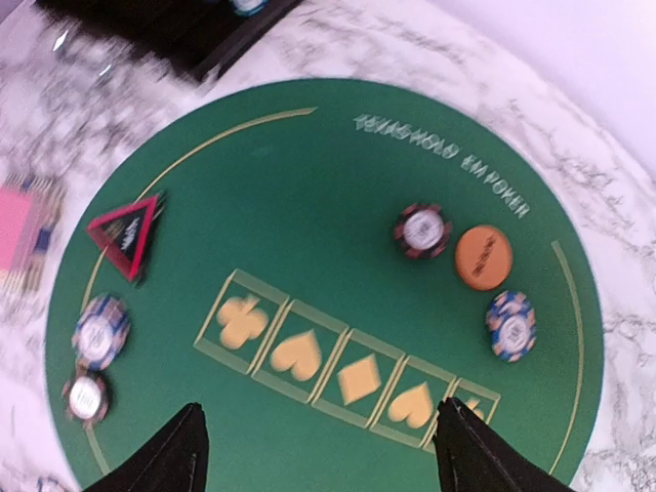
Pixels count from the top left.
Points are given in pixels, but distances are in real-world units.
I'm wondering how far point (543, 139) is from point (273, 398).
~0.335 m
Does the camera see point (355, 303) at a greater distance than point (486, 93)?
no
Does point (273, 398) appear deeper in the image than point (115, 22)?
no
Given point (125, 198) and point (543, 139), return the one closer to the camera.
point (125, 198)
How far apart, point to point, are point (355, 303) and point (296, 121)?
~0.148 m
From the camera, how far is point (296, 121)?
~0.270 m
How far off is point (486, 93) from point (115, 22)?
~0.376 m
